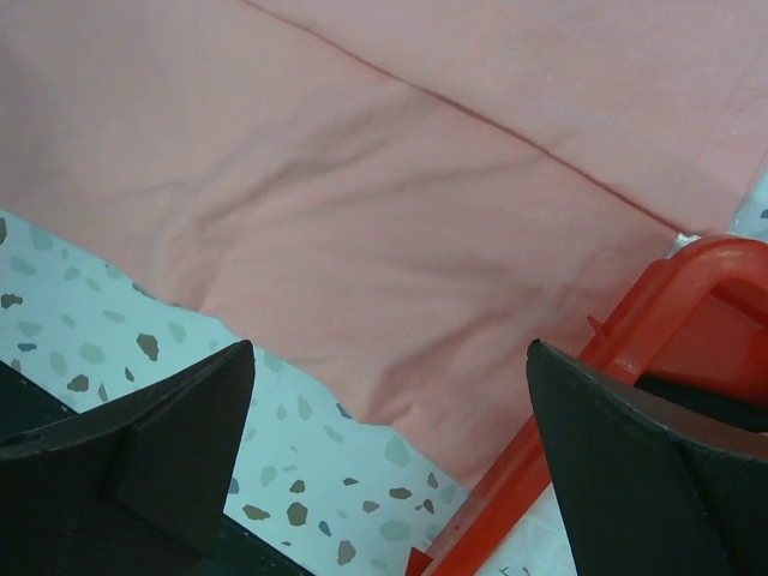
0.04 m forward along the gripper axis — would that still leave it short of the red bin located at (x=606, y=348)? True or false?

False

So is the red bin located at (x=606, y=348) left of the fingers, or right of them? Reply in plain English.

The lateral correction needed for the red bin located at (x=606, y=348) is to the right.

